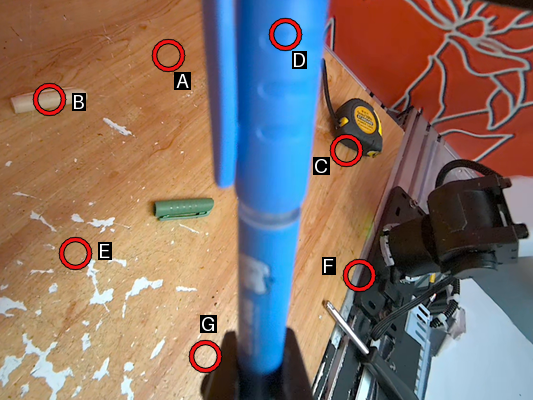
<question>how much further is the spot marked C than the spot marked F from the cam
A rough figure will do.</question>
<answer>63 mm.</answer>
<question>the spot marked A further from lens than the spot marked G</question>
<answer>Yes.</answer>
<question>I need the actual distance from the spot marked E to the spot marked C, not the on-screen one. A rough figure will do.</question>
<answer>359 mm.</answer>
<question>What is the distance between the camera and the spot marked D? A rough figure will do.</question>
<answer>39 mm.</answer>
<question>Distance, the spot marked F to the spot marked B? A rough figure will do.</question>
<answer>373 mm.</answer>
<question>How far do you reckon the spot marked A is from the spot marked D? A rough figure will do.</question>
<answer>374 mm.</answer>
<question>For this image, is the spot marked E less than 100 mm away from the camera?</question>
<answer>No.</answer>
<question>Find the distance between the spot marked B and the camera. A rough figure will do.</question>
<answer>271 mm.</answer>
